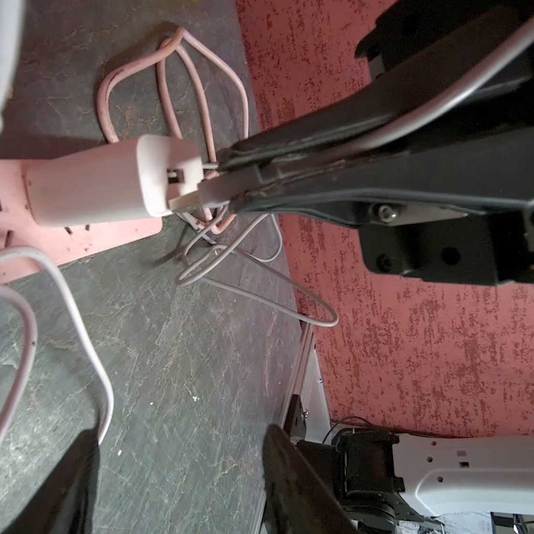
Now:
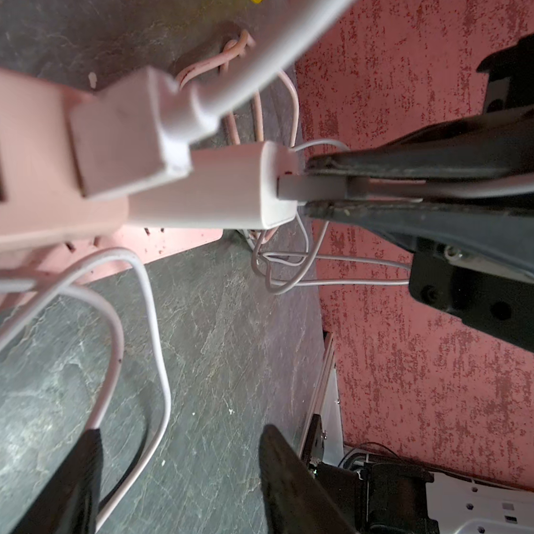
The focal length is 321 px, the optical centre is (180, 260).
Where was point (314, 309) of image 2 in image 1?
[286, 293]
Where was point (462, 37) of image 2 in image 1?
hidden
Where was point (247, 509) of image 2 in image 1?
[221, 491]
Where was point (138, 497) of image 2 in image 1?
hidden
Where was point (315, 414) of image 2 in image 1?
[294, 395]
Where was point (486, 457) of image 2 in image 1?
[462, 418]
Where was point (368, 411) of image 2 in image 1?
[350, 387]
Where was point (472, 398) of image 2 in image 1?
[444, 363]
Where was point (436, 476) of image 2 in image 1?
[401, 436]
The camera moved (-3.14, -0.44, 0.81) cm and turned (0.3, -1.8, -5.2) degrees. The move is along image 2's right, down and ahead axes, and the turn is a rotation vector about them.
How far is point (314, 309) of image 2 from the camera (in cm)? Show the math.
Same point in image 1: (286, 293)
Lens distortion: small
Corrected for the turn = (286, 293) rotated by (-0.3, 1.8, 5.2) degrees = (294, 305)
Shift in x = 294 − 314 = -20 px
Pixels from centre = 294 − 180 = 114 px
Depth = (focal length × move right − pixels from centre × move ahead) / shift = (321 × (-3.14) − 114 × 0.81) / (-20) = (-1007.94 − 92.34) / (-20) = -1100.28 / (-20) = 55.0 cm
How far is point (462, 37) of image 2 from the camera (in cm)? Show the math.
Same point in image 1: hidden, so can't triangulate
Depth ≈ 45.4 cm
